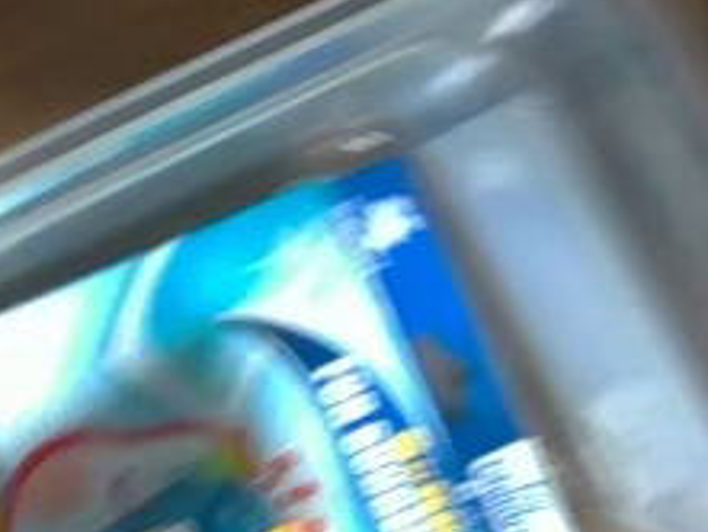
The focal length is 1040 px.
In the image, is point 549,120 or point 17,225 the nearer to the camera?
point 17,225

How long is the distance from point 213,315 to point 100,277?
2.4 centimetres

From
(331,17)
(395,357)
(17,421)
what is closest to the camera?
(17,421)

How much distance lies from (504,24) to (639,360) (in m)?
0.084

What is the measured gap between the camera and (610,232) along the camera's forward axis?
10.12 inches

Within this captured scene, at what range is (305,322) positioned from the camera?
21.8 centimetres

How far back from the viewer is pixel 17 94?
0.229 m

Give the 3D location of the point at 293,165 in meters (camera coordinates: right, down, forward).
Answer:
(-0.015, -0.023, 0.240)

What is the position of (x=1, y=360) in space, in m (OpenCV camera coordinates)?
(-0.071, 0.019, 0.201)

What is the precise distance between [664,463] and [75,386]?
13.7 centimetres

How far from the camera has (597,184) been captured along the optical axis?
0.843ft

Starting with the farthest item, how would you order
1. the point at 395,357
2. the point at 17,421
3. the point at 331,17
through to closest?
the point at 331,17, the point at 395,357, the point at 17,421

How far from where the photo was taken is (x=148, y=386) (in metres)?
0.207

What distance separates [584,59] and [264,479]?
125 mm

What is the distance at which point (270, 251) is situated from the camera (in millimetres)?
217

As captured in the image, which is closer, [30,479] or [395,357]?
[30,479]

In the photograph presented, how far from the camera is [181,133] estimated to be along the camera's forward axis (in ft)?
0.775

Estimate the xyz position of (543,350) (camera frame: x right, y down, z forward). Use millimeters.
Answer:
(41, 19, 252)

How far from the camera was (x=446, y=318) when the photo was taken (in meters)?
0.230

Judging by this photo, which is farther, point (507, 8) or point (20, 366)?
point (507, 8)

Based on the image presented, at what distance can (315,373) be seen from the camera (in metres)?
0.217

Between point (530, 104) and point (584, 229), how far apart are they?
31 mm

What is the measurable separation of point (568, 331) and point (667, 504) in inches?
1.78
